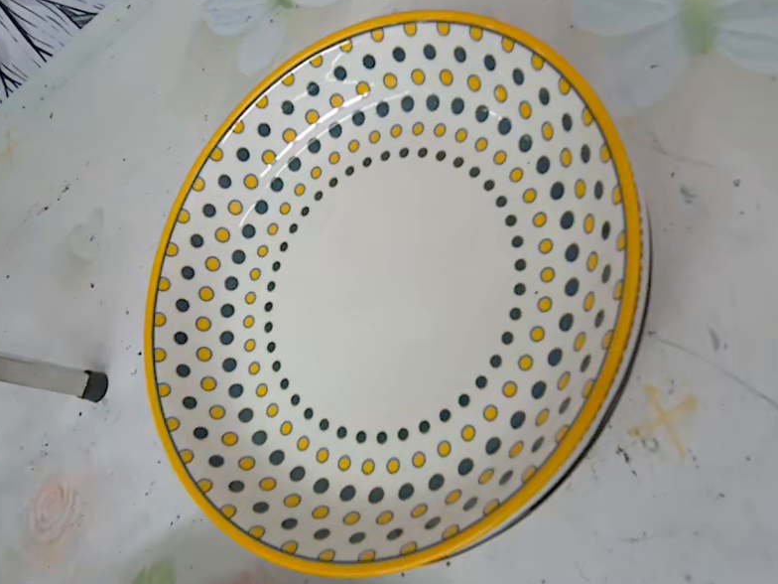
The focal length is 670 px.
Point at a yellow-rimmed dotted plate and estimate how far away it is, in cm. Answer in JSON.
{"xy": [398, 294], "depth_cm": 28.8}
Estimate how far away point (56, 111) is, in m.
0.491
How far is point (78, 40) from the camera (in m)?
0.503
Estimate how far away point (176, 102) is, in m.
0.432
